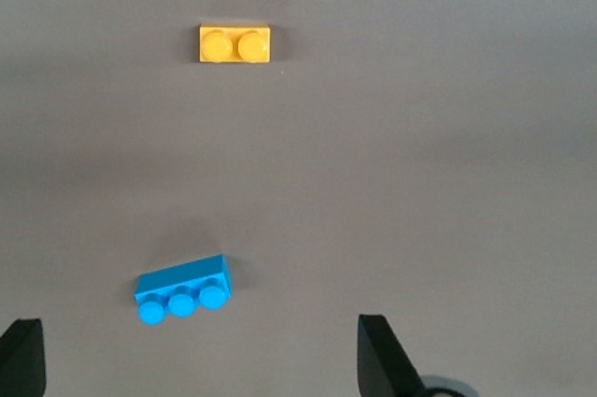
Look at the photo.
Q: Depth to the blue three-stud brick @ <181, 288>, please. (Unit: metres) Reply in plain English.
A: The blue three-stud brick @ <181, 288> sits 0.540 metres from the camera.
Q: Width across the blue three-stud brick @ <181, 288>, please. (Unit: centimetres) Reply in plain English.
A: The estimated width of the blue three-stud brick @ <181, 288> is 5.4 centimetres.
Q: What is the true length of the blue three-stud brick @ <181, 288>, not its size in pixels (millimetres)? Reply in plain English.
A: The longest side of the blue three-stud brick @ <181, 288> is approximately 100 millimetres.
